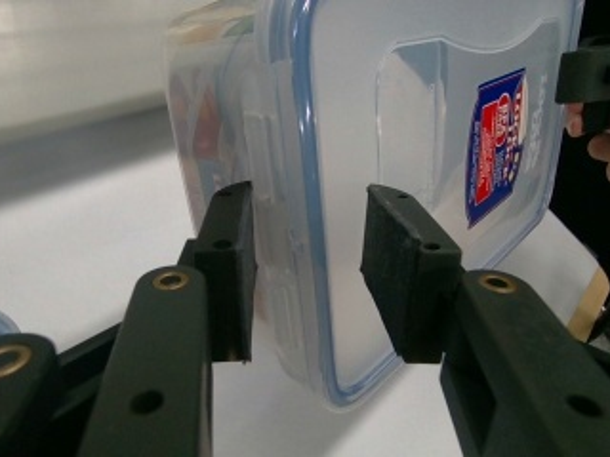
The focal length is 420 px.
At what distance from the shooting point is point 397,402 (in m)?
0.254

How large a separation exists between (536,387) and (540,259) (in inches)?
15.86

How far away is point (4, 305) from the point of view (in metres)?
0.184

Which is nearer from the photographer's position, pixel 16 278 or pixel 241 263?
pixel 241 263

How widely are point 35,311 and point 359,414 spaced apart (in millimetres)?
180

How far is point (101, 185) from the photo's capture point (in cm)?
23.8

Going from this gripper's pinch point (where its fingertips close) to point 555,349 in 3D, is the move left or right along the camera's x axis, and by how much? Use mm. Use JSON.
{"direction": "right", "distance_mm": 37}

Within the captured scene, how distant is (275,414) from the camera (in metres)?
0.216

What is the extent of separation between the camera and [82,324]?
19.5 centimetres

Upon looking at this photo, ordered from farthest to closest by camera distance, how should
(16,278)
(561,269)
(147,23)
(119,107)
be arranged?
(561,269) → (147,23) → (119,107) → (16,278)

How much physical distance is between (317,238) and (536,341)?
5.7 centimetres

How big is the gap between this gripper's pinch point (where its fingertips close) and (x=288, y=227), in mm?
6

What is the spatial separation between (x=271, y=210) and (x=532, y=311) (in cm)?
6.8

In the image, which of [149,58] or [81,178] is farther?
[149,58]

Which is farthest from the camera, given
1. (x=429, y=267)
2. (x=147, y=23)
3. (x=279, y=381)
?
(x=147, y=23)

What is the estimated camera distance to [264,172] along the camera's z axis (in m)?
0.110

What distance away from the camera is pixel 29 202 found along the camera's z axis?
214mm

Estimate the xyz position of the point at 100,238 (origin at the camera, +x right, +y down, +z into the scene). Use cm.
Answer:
(-11.3, 0.6, 22.2)

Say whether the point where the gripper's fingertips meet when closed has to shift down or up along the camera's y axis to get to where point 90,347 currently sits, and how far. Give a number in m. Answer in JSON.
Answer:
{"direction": "down", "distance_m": 0.025}

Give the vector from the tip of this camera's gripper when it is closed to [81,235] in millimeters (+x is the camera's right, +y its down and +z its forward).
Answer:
(-120, 8, 109)

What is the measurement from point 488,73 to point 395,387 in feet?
0.605

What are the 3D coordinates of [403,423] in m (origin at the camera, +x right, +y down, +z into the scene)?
(0.058, 0.116, 0.248)

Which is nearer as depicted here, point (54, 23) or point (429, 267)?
point (429, 267)

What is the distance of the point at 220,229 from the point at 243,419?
156 mm

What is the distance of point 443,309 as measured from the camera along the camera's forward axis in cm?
8.3

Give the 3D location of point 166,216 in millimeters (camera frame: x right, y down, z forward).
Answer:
(-84, -8, 248)

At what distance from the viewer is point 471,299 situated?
0.073m
